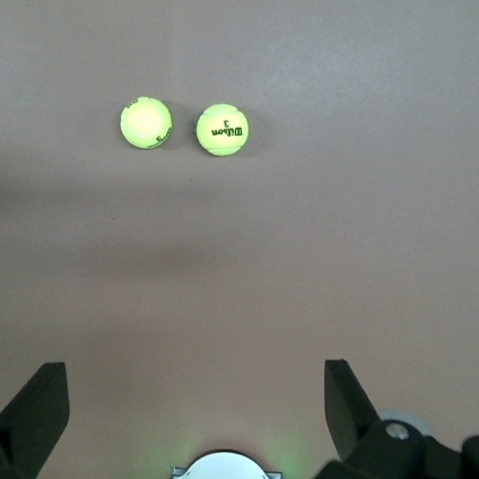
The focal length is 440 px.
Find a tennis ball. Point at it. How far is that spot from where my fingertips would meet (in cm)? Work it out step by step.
Where the fingertips would meet: at (196, 368), depth ≈ 16.4 cm
Tennis ball: at (220, 131), depth ≈ 55.6 cm
Ahead = object depth - fingertip depth = 55.6 - 16.4 = 39.2 cm
Right of the fingertips ≈ 0.5 cm
Down from the fingertips ≈ -15.9 cm
Distance = √(ahead² + right² + down²) = √(39.2² + 0.5² + (-15.9)²) = 42.3 cm
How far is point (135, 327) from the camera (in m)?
0.68
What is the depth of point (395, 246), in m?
0.64
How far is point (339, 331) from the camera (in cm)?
66.7
